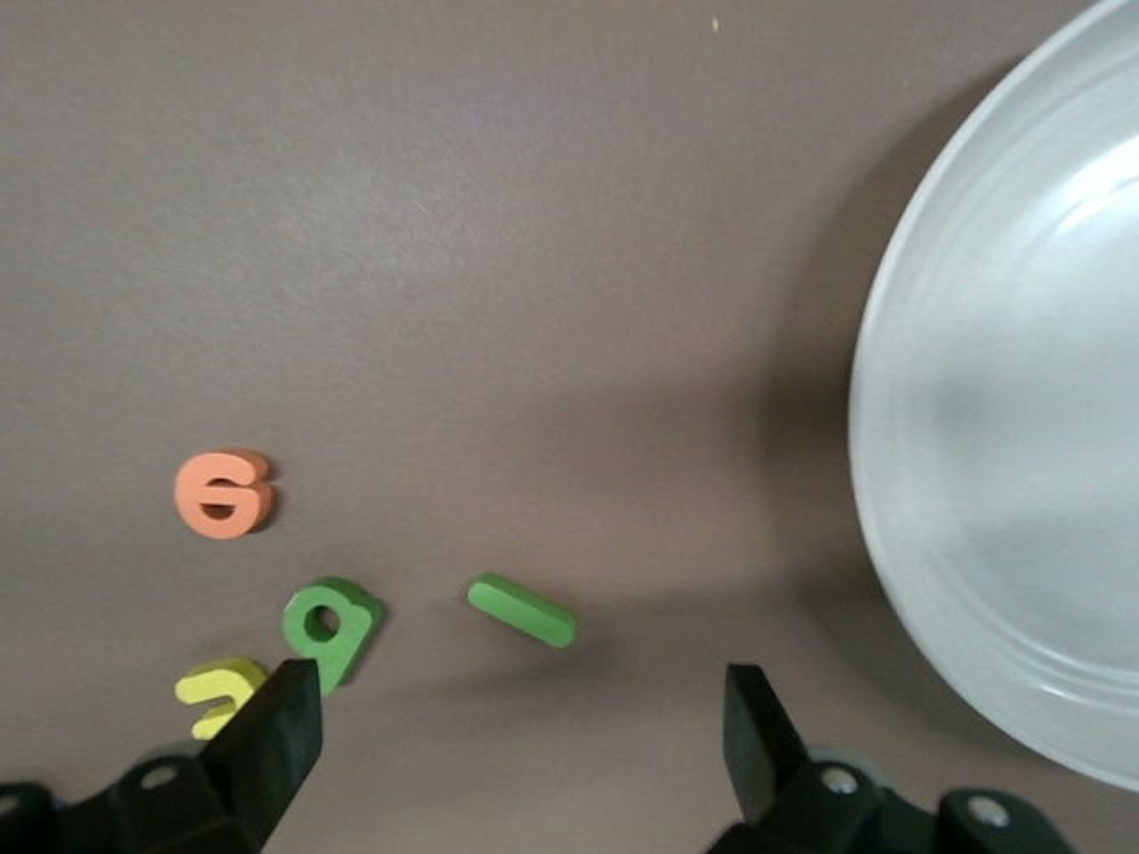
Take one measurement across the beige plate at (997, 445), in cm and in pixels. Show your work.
Real size ≈ 15.0 cm
Edges: (993, 91), (993, 723)
Size in the image = 723 - 91 = 632 px
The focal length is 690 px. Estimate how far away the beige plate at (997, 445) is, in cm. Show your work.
Depth = focal length · real size / size in the image = 690 · 15.0 / 632 = 16.4 cm
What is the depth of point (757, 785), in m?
0.12
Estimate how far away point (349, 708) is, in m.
0.21
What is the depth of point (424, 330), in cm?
19.1
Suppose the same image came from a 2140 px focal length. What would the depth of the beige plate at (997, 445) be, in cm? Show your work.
Depth = focal length · real size / size in the image = 2140 · 15.0 / 632 = 50.8 cm
